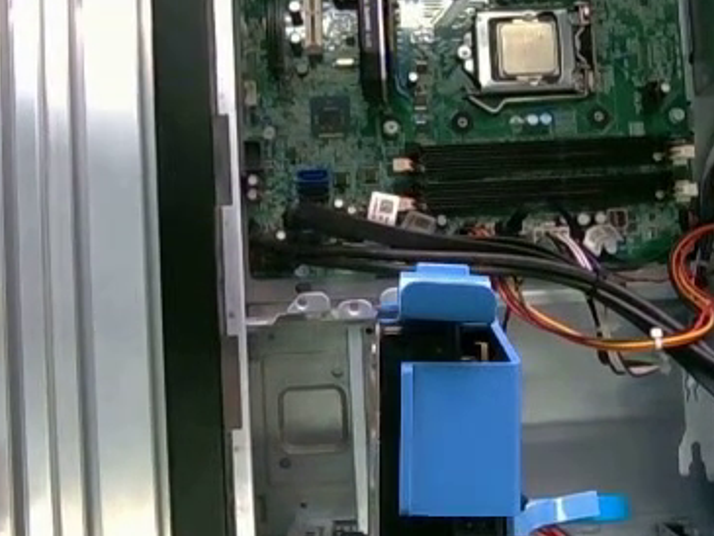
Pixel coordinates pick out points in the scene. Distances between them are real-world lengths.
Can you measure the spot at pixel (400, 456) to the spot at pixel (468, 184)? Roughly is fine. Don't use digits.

thirty centimetres

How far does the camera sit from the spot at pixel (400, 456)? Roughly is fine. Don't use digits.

thirteen centimetres

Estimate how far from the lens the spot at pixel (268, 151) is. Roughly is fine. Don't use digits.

forty-two centimetres

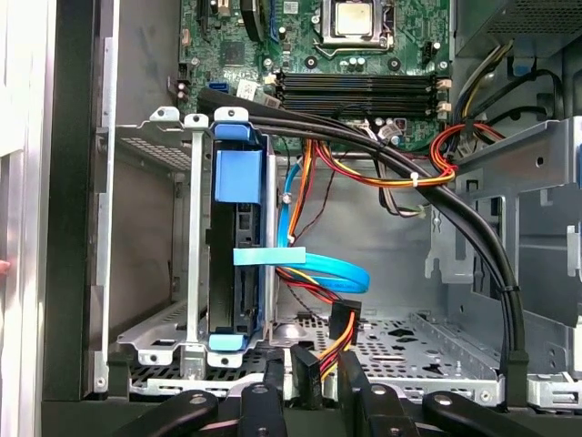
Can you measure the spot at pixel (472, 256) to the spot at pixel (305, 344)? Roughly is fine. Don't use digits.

fourteen centimetres

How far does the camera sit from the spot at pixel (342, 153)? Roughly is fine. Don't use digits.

thirty-three centimetres

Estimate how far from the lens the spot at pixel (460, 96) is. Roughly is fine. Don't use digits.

thirty-one centimetres

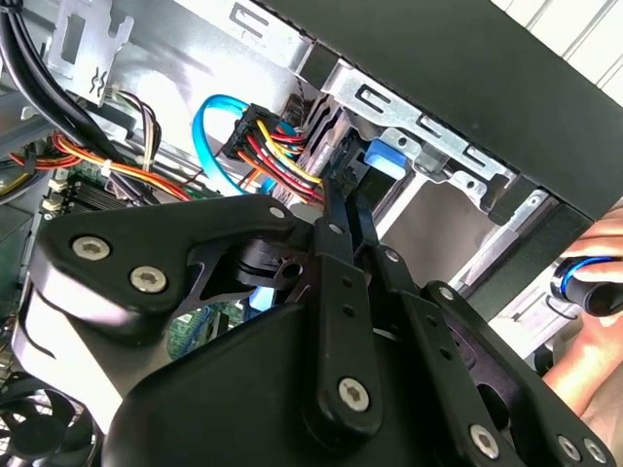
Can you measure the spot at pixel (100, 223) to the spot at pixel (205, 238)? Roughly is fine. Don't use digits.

two centimetres

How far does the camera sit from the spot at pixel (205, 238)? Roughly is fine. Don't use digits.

nine centimetres

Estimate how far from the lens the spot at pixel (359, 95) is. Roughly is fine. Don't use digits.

thirteen centimetres

